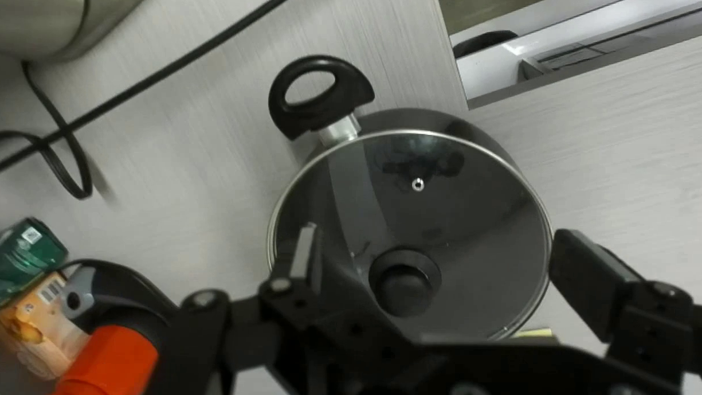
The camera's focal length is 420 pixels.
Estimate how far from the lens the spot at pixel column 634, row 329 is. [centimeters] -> 9.3 centimetres.
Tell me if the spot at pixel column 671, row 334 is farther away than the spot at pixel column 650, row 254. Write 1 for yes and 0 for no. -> 0
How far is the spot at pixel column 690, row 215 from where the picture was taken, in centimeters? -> 42.3 centimetres.
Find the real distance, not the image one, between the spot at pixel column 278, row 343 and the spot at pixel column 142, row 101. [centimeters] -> 42.8 centimetres.
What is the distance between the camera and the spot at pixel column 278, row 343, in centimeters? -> 11.8 centimetres.
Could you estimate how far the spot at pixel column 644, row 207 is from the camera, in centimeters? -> 42.7 centimetres.
